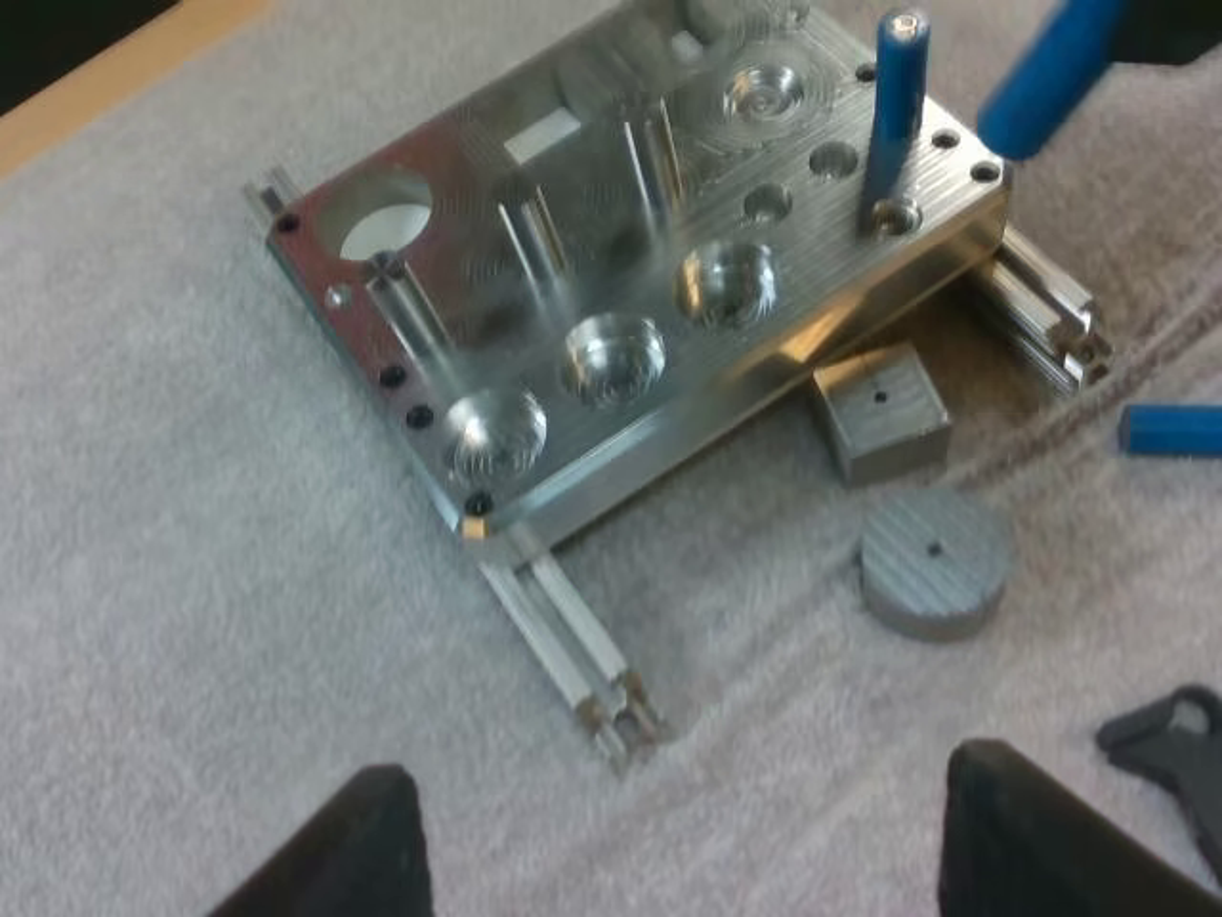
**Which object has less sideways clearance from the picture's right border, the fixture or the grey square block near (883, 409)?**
the grey square block

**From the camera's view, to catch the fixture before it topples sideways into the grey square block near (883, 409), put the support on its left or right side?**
right

